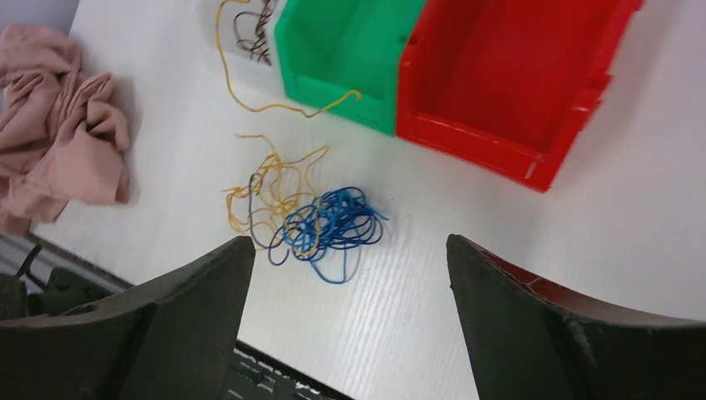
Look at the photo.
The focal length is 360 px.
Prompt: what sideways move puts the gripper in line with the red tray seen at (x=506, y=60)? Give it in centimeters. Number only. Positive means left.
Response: -12.9

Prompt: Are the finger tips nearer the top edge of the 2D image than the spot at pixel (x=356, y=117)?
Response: no

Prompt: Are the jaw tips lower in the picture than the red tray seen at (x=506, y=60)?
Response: yes

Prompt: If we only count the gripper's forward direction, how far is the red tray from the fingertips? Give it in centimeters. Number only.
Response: 19.3

